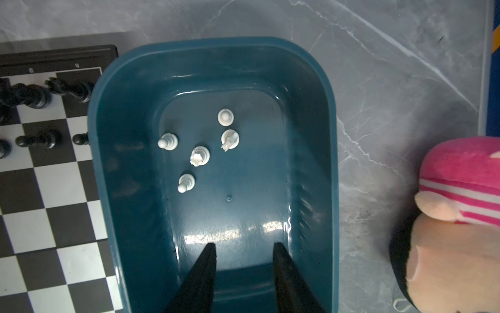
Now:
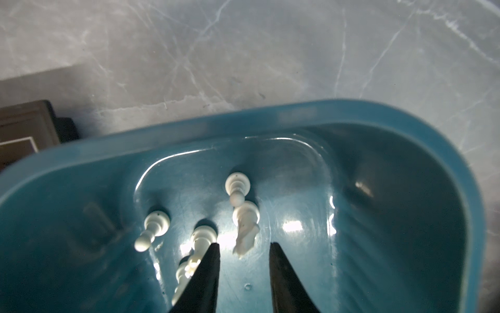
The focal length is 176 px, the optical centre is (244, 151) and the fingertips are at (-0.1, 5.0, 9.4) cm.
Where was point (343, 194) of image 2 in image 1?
[291, 127]
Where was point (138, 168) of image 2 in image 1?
[162, 99]
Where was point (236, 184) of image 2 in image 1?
[225, 115]
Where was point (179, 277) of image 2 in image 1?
[181, 181]
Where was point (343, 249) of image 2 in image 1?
[293, 166]
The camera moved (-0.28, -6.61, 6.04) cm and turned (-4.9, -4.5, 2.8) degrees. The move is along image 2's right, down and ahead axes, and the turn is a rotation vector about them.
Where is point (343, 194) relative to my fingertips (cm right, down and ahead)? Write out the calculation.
In image 1: (291, 127)
Lens distortion: small
Without the rotation = (291, 127) rotated by (4.9, 4.5, -2.8) degrees = (305, 108)
Parallax in y = 108 - 194 = -86 px
Pixels from centre = 108 - 151 = -43 px
Depth = (focal length × move down - pixels from centre × move ahead) / parallax = (176 × (-6.61) - (-43) × 6.04) / (-86) = (-1163.36 - (-259.72)) / (-86) = -903.64 / (-86) = 10.5 cm
Right of the camera ≈ 5.9 cm
Down from the camera ≈ 2.4 cm
From the fingertips = (right, down, depth) - fingertips = (5.9, 2.4, 10.5) - (-0.1, 5.0, 9.4) = (6.0, -2.6, 1.1) cm
Between the fingers? no
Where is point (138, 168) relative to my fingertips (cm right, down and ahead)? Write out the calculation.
In image 1: (162, 99)
Lens distortion: small
Without the rotation = (162, 99) rotated by (4.9, 4.5, -2.8) degrees = (173, 88)
Parallax in y = 88 - 168 = -80 px
Pixels from centre = 88 - 151 = -63 px
Depth = (focal length × move down - pixels from centre × move ahead) / parallax = (176 × (-6.61) - (-63) × 6.04) / (-80) = (-1163.36 - (-380.52)) / (-80) = -782.84 / (-80) = 9.8 cm
Right of the camera = (x - centre x) × depth / focal length = (138 - 244) × 9.8 / 176 = -5.9 cm
Down from the camera = (y - centre y) × depth / focal length = (168 - 151) × 9.8 / 176 = 0.9 cm
From the fingertips = (right, down, depth) - fingertips = (-5.9, 0.9, 9.8) - (-0.1, 5.0, 9.4) = (-5.8, -4.1, 0.4) cm
Between the fingers? no
